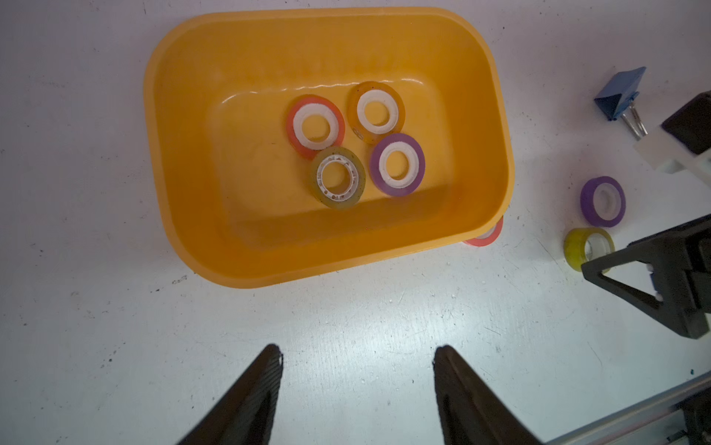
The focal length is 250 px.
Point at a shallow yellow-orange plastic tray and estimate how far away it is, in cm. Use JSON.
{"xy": [250, 230], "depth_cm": 21.6}
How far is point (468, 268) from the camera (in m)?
0.252
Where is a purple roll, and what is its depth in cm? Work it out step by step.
Location: (396, 142)
Edges: (386, 193), (409, 136)
Size in pixels = √((409 - 386)² + (193 - 136)²) = 61 px
Actual size ≈ 5.4 cm
Depth = focal length × actual size / size in pixels = 250 × 5.4 / 61 = 22.1 cm
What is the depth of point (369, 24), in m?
0.183
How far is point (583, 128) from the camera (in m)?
0.287
